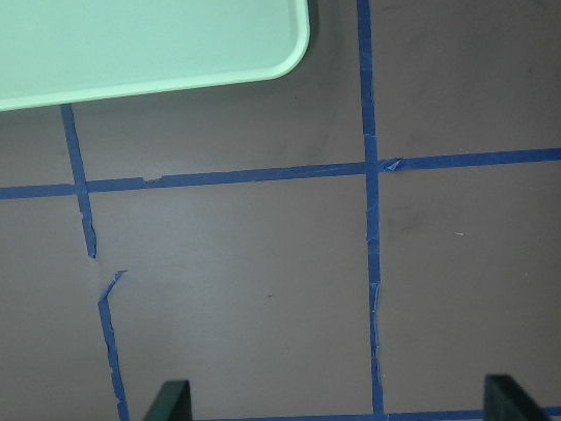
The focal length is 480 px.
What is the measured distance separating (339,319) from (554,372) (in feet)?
0.66

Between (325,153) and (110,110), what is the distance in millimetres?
177

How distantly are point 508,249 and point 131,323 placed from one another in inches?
13.37

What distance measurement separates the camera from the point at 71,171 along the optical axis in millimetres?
411

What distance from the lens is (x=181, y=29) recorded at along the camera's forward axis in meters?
0.37

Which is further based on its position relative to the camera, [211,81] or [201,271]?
[201,271]

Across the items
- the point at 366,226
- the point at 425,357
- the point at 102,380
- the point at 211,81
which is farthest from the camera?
the point at 102,380

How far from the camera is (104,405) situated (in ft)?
1.54

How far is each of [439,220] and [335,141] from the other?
0.359 ft

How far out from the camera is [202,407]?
0.46 m

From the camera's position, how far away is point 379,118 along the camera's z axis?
1.249ft

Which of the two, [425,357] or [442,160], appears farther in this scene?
[425,357]

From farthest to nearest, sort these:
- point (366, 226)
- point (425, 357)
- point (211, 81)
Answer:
point (425, 357)
point (366, 226)
point (211, 81)

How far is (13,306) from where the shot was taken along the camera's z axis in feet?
1.47

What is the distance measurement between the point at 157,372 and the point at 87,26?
307mm

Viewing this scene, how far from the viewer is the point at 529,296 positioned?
0.41 m

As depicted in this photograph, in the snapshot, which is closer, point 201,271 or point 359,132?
point 359,132

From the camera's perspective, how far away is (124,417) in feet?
1.55

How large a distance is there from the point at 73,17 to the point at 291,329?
0.31 m

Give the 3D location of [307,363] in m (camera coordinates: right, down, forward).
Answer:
(0.025, 0.141, 0.442)

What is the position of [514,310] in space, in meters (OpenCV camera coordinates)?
(0.205, 0.088, 0.413)

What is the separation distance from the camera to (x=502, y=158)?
381 millimetres

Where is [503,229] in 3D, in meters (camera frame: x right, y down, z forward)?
(0.186, 0.016, 0.396)
